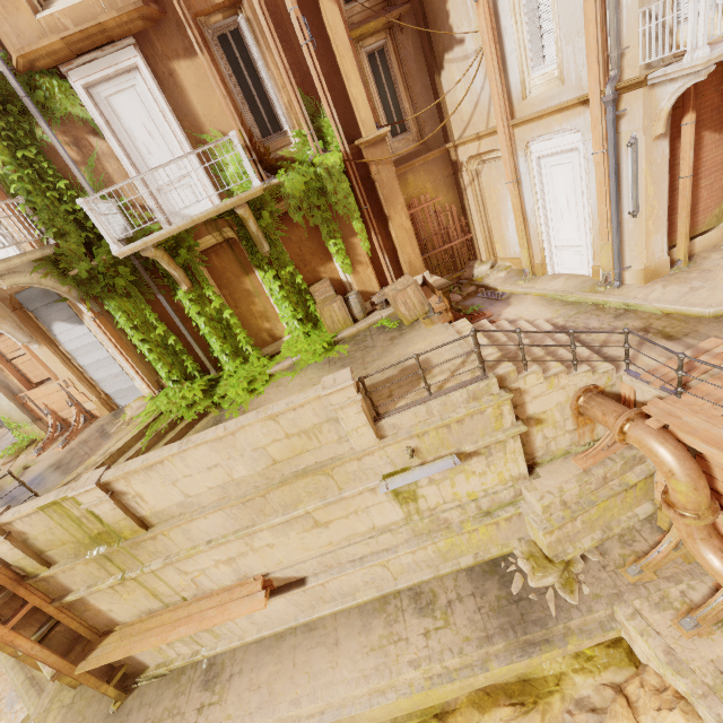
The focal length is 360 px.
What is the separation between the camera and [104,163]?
28.7ft

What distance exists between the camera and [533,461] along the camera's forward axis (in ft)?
26.6

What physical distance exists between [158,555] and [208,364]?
510 cm

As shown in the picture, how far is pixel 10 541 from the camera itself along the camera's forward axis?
7211 millimetres

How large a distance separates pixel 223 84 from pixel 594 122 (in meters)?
8.70

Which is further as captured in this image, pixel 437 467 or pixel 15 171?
pixel 15 171

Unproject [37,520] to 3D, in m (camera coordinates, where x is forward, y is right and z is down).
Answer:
(7.18, -6.42, 3.15)

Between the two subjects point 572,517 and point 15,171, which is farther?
point 15,171

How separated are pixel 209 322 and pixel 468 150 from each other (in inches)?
377

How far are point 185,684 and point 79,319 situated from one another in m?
9.86

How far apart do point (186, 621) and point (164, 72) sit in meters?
12.6

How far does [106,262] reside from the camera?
356 inches

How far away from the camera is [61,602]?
7984 millimetres

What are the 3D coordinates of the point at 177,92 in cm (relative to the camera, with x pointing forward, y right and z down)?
(861, -437, -642)

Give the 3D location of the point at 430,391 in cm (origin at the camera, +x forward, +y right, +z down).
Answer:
(719, 138, 60)

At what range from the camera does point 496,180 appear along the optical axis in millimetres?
11609

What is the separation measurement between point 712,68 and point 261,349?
11.7 meters

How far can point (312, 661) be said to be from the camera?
26.9 feet

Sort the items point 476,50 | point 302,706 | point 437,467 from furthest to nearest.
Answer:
1. point 476,50
2. point 302,706
3. point 437,467

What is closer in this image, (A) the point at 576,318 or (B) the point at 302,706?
(B) the point at 302,706

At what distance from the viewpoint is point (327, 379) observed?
21.9ft

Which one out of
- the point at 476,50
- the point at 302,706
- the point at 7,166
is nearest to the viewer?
the point at 302,706

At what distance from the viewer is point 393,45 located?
1081 cm
